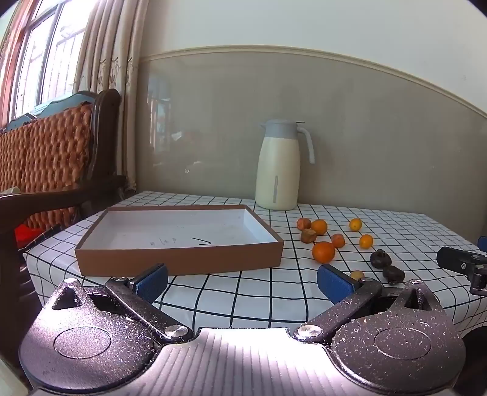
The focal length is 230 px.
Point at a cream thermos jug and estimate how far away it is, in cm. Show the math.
Location: (278, 166)
Edge pixels: (280, 210), (291, 120)
Size in the image = sqrt((291 - 280)^2 + (210 - 120)^2) = 91 px
Actual size: about 27.0 cm
Depth = focal length * actual size / size in the image = 230 * 27.0 / 91 = 68.2 cm
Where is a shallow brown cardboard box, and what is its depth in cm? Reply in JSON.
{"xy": [180, 262], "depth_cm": 31.9}
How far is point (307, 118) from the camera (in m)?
0.725
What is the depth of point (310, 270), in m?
0.359
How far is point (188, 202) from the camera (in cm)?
71.6
